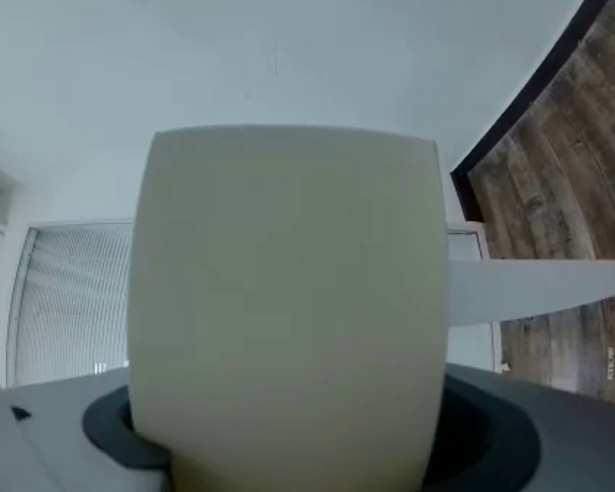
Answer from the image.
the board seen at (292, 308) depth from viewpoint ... 6.0 centimeters
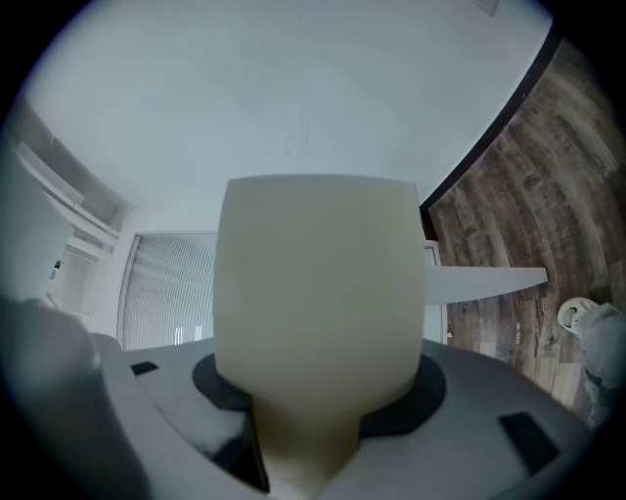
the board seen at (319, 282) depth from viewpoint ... 5.5 centimeters
